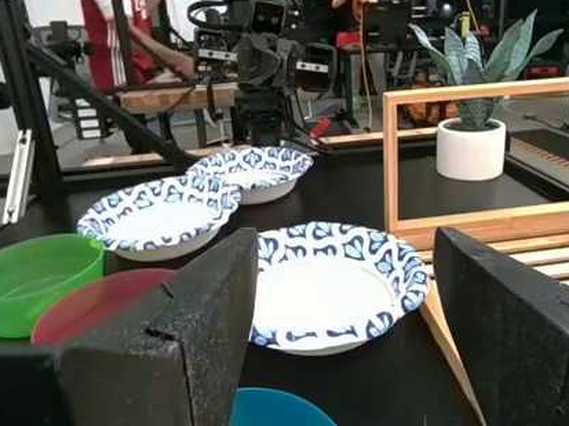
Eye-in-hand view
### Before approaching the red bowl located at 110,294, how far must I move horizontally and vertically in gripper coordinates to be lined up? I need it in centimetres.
The in-plane displacement from the gripper axis to the red bowl located at 110,294 amounts to 19 centimetres left and 17 centimetres down.

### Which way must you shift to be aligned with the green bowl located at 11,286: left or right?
To center on the green bowl located at 11,286, the arm must translate left.

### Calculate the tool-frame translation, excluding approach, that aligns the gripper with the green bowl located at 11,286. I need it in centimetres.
The sideways and vertical offset from the gripper's axis to the green bowl located at 11,286 is 30 centimetres left and 19 centimetres down.

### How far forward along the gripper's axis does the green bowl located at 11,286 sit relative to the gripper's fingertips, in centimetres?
Only counting the approach direction, the green bowl located at 11,286 is forward of the fingertip plane by 27 centimetres.

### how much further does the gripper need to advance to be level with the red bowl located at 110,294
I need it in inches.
The remaining forward travel before the fingers are even with the red bowl located at 110,294 is 9 inches.

